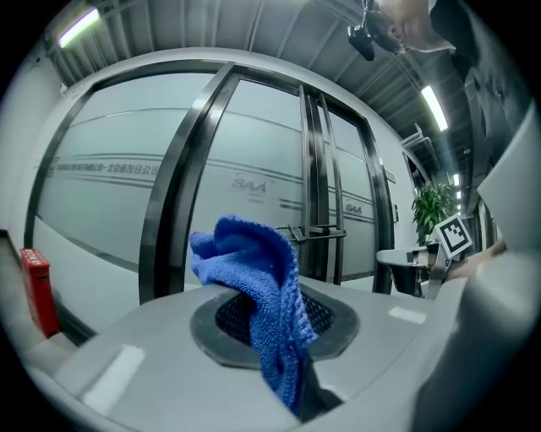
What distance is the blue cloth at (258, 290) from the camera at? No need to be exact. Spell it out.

Eight centimetres.

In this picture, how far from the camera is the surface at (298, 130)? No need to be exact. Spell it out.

Eighty-seven centimetres.

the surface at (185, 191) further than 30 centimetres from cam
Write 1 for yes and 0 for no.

1

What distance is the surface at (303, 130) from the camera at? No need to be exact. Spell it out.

Eighty-five centimetres.

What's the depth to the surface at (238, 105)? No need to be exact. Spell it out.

Seventy-seven centimetres.

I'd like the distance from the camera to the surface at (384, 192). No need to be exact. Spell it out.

Ninety-eight centimetres.

